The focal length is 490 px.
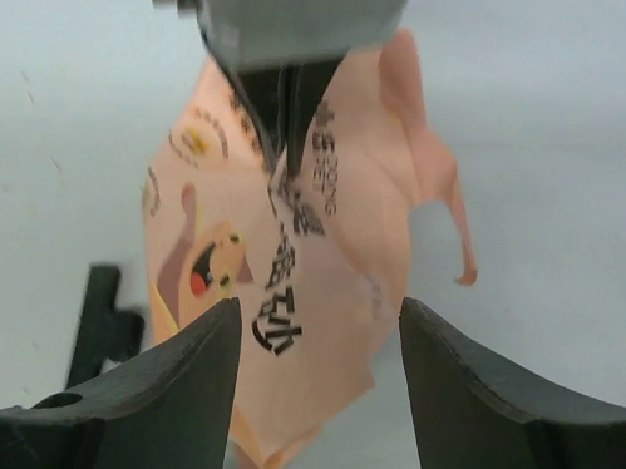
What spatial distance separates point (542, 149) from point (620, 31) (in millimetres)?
202

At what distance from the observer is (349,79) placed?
0.295m

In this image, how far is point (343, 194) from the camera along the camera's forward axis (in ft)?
0.907

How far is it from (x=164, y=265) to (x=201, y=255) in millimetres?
31

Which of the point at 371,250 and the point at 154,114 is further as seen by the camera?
the point at 154,114

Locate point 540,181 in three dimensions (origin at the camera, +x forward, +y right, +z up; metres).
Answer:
(0.466, 0.217, 0.051)

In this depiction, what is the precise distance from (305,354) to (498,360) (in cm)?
12.4

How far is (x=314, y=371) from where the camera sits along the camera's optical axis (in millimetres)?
208

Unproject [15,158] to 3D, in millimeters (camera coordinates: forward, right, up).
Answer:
(378, -227, 58)

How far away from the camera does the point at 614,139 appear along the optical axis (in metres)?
0.499

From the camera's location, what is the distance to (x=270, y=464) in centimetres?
20.9

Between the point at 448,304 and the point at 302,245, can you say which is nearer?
the point at 302,245

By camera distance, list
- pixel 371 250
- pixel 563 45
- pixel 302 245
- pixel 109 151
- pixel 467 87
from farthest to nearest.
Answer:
pixel 563 45
pixel 467 87
pixel 109 151
pixel 371 250
pixel 302 245

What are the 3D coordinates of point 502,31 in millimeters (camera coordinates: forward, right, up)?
(515, 198, 212)

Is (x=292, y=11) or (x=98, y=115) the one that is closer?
(x=292, y=11)

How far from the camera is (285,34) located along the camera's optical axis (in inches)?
4.25

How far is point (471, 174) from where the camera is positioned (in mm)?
453

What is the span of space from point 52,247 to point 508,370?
35.7cm

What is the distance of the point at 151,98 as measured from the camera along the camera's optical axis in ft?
1.361

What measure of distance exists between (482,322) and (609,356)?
0.124 metres

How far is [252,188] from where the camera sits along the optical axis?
0.900 ft

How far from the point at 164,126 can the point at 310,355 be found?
274 mm

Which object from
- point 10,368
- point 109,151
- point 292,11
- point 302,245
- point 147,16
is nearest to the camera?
point 292,11
